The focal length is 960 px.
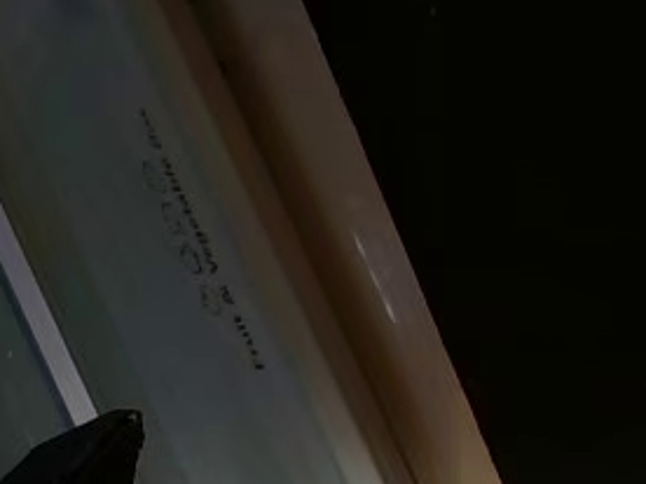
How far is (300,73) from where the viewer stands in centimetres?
65.6

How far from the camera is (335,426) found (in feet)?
1.89

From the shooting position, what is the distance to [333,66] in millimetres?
707

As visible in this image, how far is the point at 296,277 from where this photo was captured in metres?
0.60

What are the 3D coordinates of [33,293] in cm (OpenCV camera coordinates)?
(-10.8, 2.0, 36.2)

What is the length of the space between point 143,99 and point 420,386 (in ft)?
0.85

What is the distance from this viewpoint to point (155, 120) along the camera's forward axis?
1.844ft

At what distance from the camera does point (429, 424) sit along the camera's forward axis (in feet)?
2.10

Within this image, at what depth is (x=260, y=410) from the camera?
0.54 metres

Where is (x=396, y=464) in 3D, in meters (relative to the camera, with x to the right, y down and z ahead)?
(0.047, 0.141, 0.596)

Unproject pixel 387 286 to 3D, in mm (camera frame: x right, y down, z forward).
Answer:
(44, 31, 651)

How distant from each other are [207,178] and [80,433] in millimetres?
477

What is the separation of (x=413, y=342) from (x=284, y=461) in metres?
0.15

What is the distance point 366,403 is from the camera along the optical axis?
0.60 metres

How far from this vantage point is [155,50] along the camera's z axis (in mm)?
585
